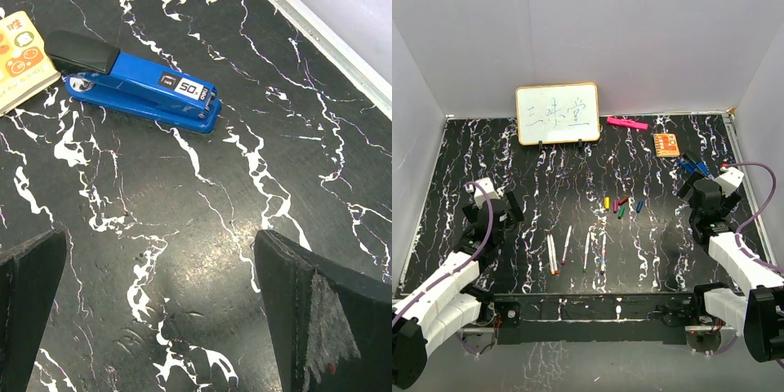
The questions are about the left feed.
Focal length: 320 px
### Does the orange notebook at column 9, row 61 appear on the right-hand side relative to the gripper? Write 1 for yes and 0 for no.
0

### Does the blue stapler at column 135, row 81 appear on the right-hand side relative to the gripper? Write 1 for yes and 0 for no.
0

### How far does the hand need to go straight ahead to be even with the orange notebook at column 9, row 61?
~23.5 centimetres

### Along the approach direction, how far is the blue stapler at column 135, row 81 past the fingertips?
~14.8 centimetres

